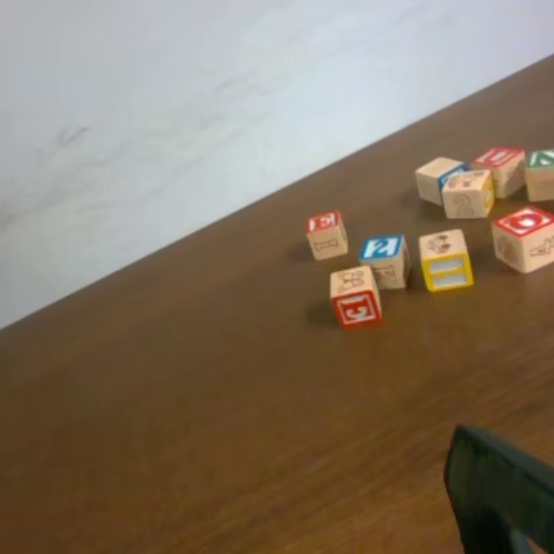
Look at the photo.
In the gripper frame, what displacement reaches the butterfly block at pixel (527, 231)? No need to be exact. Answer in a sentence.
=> Using the gripper's own axes, the move from the fingertips to the butterfly block at pixel (527, 231) is 21 centimetres to the right, 4 centimetres down and 24 centimetres forward.
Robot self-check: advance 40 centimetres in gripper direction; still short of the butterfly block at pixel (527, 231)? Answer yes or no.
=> no
